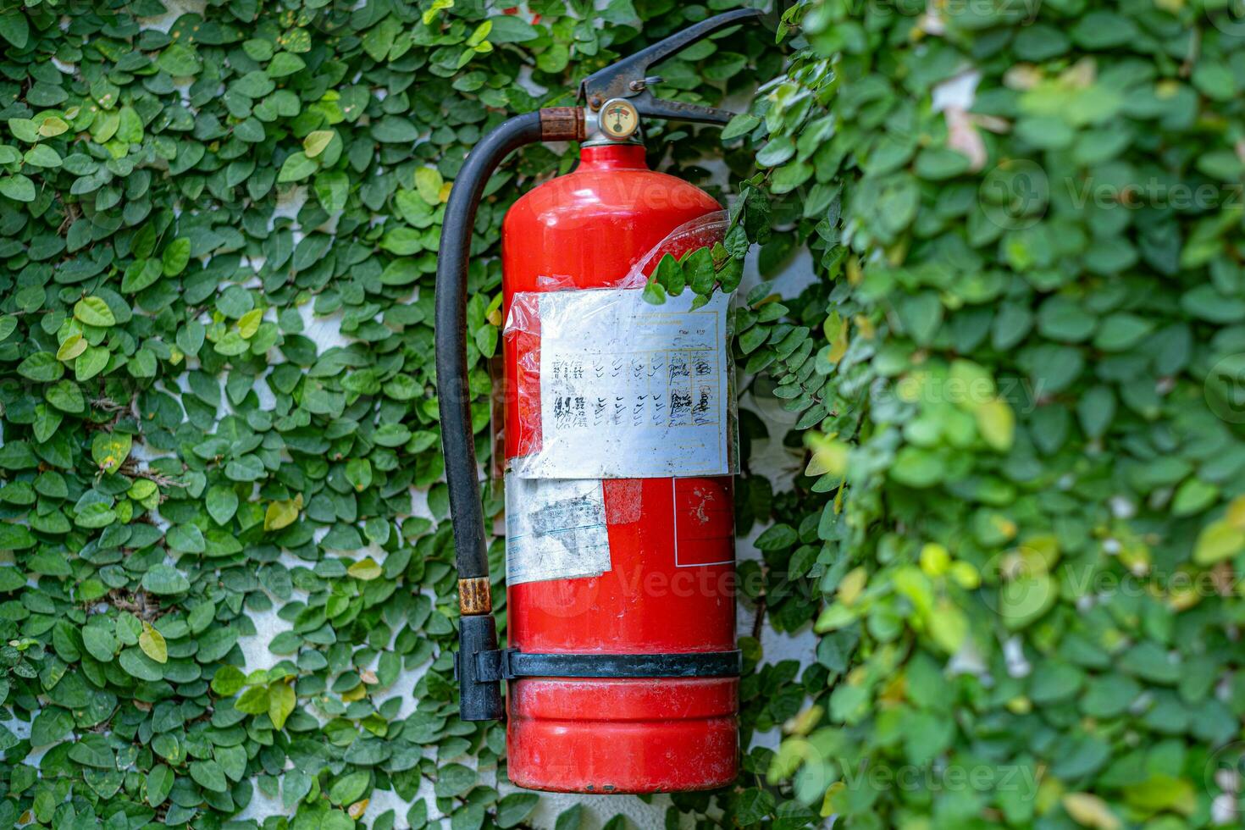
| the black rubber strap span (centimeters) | 18.2 |
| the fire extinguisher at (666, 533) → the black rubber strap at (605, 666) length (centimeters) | 10.0 |
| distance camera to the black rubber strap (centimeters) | 116.6 |
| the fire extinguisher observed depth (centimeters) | 118.1 |
